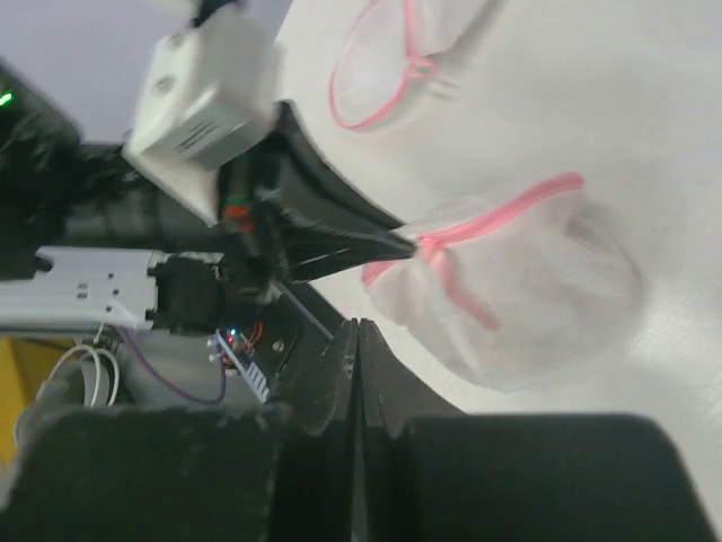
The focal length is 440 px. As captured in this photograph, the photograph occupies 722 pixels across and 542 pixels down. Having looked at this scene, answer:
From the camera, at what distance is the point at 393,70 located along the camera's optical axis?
492 mm

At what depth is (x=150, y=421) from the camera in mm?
33

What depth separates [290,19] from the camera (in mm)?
638

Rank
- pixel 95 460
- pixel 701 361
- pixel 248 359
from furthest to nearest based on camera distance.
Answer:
pixel 248 359
pixel 701 361
pixel 95 460

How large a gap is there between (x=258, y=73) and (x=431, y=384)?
0.343 meters

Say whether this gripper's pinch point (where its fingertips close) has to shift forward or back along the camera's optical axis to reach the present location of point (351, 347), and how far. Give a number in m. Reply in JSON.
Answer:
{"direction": "back", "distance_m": 0.036}

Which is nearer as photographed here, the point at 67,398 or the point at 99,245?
the point at 99,245

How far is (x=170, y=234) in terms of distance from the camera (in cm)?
21.8

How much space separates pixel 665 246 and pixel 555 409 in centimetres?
14.7

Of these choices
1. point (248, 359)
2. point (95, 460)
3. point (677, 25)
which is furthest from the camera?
point (248, 359)

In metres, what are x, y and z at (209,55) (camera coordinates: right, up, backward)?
(-0.044, 0.064, -0.126)

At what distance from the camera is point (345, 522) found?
73 millimetres

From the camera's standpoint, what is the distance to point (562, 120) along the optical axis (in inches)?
14.79

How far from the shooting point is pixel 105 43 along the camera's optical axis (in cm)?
60.2

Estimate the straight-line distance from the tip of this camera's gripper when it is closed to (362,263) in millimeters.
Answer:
123

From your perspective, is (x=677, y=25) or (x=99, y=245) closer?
(x=99, y=245)

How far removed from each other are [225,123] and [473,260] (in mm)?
162

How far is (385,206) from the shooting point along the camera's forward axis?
484 mm

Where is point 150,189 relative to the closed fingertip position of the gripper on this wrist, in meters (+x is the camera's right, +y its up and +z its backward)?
(-0.100, 0.060, -0.060)

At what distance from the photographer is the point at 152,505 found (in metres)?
0.029

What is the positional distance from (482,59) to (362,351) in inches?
16.38

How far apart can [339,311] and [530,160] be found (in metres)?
0.254

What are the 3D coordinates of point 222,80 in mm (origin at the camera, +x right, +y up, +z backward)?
(-40, 57, -126)

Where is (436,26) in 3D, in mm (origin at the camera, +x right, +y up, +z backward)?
(66, 223, -390)

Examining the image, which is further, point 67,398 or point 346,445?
point 67,398

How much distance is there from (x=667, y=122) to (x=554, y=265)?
0.177 metres

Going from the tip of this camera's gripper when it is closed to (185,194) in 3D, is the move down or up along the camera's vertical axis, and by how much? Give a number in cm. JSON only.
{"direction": "up", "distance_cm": 4.9}
